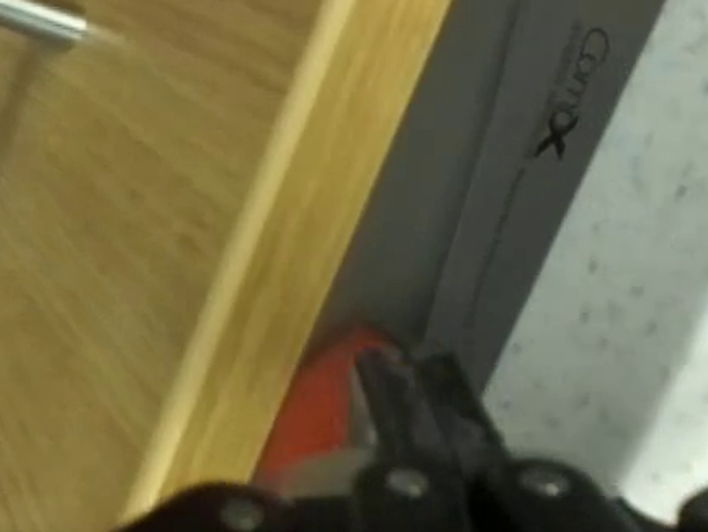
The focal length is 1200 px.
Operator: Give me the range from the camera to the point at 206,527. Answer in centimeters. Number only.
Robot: 11.6
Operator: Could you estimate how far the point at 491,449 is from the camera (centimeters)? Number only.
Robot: 14.2
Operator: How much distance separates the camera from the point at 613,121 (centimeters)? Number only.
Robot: 18.0
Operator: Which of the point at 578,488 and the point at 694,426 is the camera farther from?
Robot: point at 694,426
